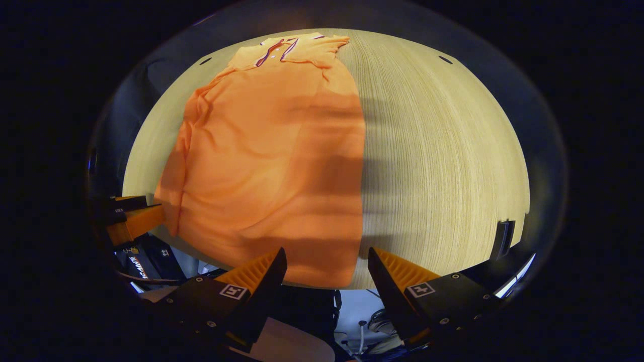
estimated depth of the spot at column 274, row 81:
16.1cm.
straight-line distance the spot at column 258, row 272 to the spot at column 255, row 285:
1.5cm.
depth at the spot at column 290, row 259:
13.3cm.
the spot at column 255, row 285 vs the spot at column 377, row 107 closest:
The spot at column 255, row 285.
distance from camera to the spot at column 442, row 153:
13.9cm.
